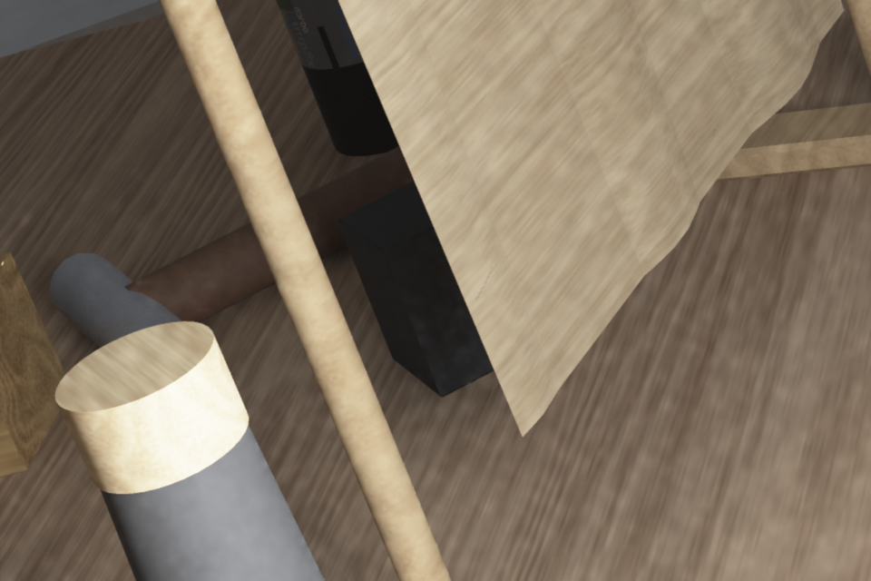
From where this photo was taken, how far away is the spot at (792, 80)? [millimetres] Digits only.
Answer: 985
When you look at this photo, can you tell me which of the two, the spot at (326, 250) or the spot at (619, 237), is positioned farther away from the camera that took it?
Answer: spot at (326, 250)
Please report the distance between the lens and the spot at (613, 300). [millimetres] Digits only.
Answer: 889
